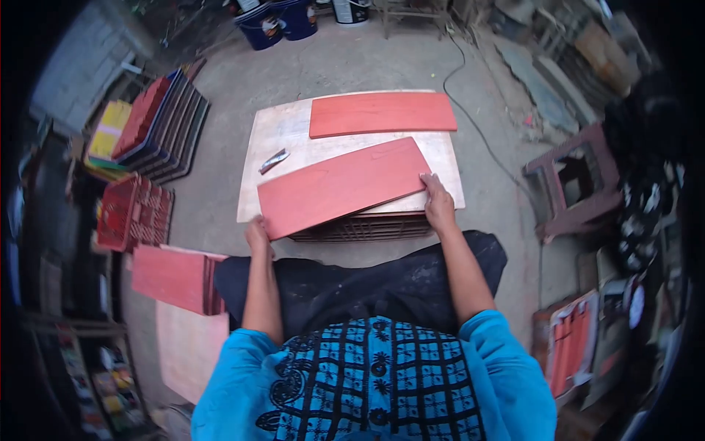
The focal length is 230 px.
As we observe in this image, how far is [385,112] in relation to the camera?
577 mm

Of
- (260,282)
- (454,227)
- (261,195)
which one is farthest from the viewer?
(261,195)

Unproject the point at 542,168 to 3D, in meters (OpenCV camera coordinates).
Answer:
(0.776, -0.236, 0.673)

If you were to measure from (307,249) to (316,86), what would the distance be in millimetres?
882

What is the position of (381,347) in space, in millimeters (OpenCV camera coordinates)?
(32, 149, 245)

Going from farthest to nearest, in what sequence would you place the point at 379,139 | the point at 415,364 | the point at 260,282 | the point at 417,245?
the point at 417,245, the point at 379,139, the point at 260,282, the point at 415,364

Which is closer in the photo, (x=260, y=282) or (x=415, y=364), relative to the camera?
(x=415, y=364)

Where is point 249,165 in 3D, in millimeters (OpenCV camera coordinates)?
(-317, -180, 604)

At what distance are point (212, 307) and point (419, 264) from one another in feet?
1.685

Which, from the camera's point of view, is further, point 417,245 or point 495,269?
point 417,245

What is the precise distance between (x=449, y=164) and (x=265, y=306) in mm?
539

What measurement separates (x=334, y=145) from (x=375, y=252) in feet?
1.349

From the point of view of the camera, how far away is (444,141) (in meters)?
0.553

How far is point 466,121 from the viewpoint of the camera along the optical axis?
2.973ft

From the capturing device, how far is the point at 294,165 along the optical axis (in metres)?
0.589

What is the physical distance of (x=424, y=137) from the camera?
564mm

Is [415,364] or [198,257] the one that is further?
[198,257]

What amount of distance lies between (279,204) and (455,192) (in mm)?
427

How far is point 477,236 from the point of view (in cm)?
44.0

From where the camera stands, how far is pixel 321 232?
730 mm

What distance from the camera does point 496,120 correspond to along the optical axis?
89.1 centimetres

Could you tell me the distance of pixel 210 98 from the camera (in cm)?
113.6

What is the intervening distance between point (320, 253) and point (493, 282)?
0.607 meters
